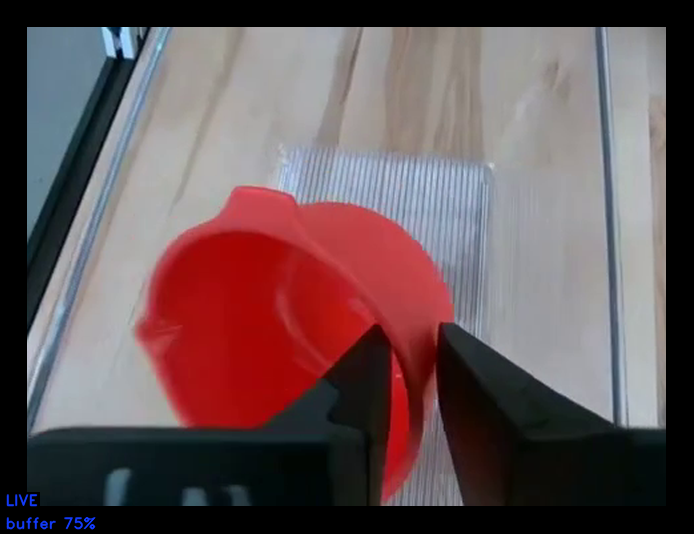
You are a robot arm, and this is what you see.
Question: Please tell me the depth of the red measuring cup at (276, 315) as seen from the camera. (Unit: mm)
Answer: 154 millimeters

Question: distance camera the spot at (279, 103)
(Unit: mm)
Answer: 270 millimeters

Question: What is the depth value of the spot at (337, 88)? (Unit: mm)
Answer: 269 millimeters

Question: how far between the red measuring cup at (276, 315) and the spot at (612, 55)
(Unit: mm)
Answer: 259 millimeters

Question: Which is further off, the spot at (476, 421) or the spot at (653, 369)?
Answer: the spot at (653, 369)

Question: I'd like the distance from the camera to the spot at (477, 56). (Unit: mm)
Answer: 265 millimeters

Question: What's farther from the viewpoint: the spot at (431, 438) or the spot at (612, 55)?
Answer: the spot at (612, 55)

